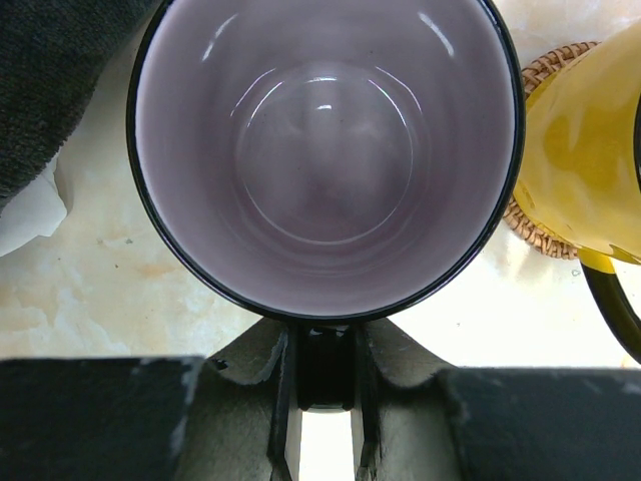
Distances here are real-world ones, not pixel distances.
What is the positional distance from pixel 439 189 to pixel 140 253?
0.149 m

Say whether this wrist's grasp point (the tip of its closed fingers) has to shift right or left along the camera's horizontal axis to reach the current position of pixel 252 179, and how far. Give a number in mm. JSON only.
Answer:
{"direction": "left", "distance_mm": 26}

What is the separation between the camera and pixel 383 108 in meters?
0.131

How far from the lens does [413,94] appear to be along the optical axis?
0.395 ft

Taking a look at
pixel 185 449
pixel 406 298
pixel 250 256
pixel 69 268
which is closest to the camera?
pixel 185 449

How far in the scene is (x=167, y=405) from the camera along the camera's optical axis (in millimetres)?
33

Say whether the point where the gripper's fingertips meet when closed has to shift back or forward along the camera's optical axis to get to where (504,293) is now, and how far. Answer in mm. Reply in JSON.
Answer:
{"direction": "forward", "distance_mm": 46}

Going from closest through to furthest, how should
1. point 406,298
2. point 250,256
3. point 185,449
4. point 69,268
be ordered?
point 185,449, point 406,298, point 250,256, point 69,268

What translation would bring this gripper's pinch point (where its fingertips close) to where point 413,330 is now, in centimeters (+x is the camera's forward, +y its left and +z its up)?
(4.8, -4.3, -2.6)

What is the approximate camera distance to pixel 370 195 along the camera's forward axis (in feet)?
0.441

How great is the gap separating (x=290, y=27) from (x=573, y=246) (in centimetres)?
16.2

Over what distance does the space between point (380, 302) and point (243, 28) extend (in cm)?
8.1

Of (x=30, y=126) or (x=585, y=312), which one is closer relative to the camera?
(x=30, y=126)

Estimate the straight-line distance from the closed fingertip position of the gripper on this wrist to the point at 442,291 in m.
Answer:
0.073

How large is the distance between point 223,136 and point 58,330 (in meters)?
0.150

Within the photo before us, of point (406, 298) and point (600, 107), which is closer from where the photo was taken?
point (406, 298)

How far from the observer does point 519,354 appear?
199 millimetres

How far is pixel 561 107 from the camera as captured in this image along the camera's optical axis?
13.5 cm

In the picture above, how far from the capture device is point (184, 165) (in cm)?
10.3

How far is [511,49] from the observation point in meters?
0.084

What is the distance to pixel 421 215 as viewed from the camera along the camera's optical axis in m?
0.115

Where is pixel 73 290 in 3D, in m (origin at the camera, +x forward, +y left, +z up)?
(0.194, 0.126, -0.024)

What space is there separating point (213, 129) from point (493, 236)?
141 millimetres

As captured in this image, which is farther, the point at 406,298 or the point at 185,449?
the point at 406,298

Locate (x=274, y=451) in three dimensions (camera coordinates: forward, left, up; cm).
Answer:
(6.7, 0.9, -3.6)

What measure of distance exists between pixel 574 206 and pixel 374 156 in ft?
0.229

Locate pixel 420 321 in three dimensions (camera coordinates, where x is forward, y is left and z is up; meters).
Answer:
(0.197, -0.048, -0.040)
